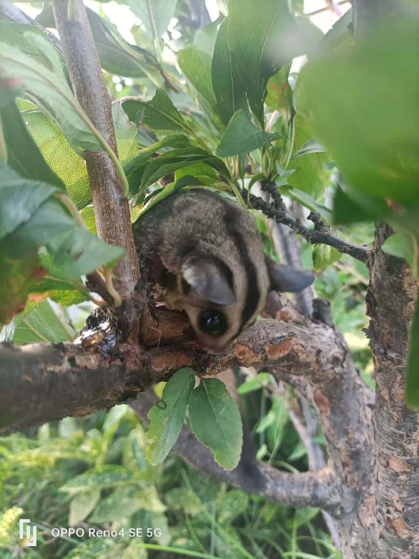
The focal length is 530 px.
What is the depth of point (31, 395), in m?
0.143
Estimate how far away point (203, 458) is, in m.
0.328
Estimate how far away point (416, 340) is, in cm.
12.2
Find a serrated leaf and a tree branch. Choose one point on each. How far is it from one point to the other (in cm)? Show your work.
Serrated leaf: at (114, 48), depth ≈ 24.6 cm
Tree branch: at (253, 472), depth ≈ 32.5 cm
Gap across the image ≈ 23.4 cm
Depth gap = 32.5 - 24.6 = 7.9 cm
Straight-line distance = √(gap across the image² + depth gap²) = √(23.4² + 7.9²) = 24.7 cm
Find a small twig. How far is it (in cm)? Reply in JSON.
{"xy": [301, 228], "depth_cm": 22.9}
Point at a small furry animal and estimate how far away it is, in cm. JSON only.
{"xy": [210, 263], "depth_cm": 21.7}
